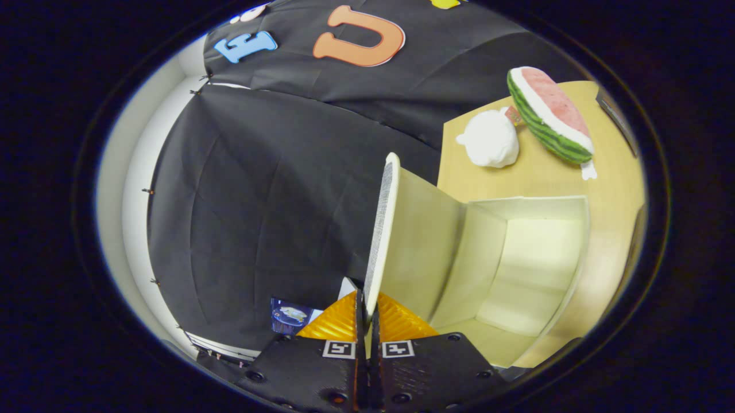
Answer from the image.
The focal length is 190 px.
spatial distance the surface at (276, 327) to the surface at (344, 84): 1.437 m.
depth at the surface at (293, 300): 0.861 m.
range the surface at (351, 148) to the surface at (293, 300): 0.990 m.
